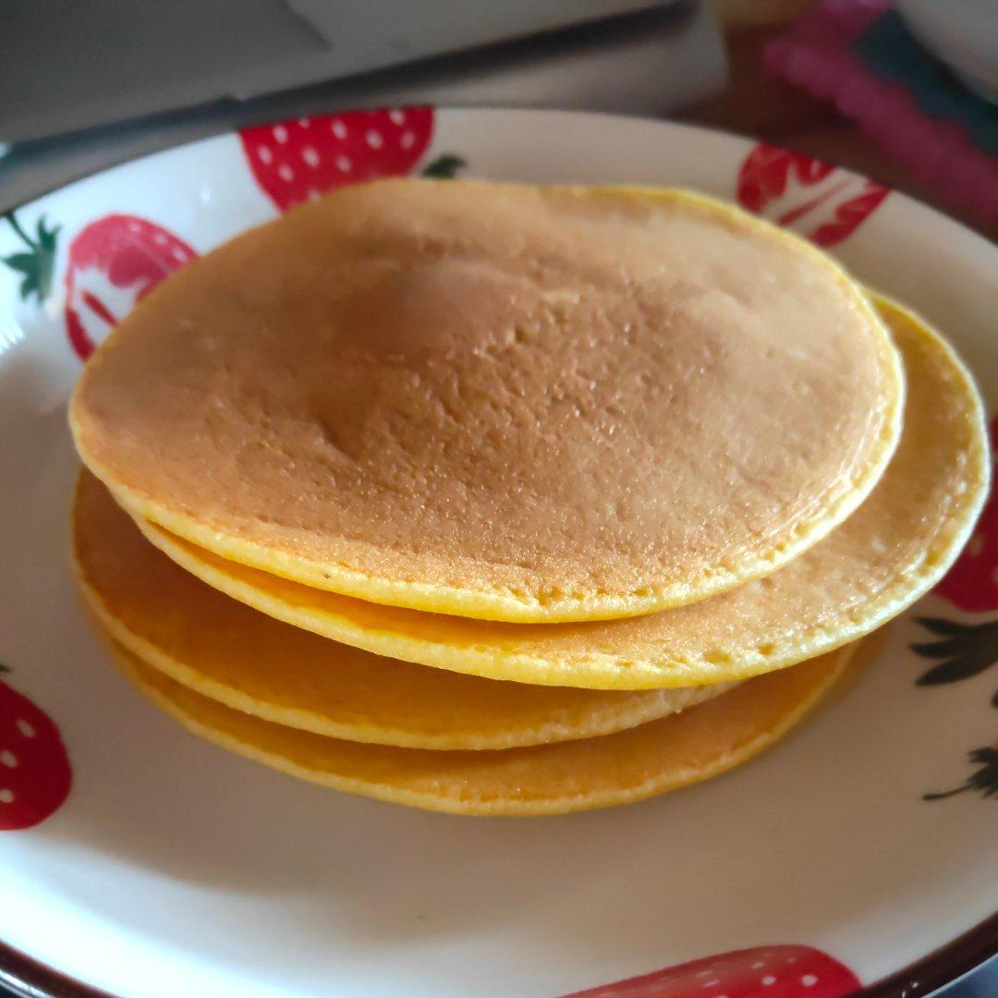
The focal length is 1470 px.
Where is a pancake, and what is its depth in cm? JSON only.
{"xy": [726, 622], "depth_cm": 20.4}
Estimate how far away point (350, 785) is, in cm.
20.8
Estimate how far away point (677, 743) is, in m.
0.214
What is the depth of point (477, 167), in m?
0.304
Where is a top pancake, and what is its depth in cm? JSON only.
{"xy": [502, 396], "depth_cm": 21.7}
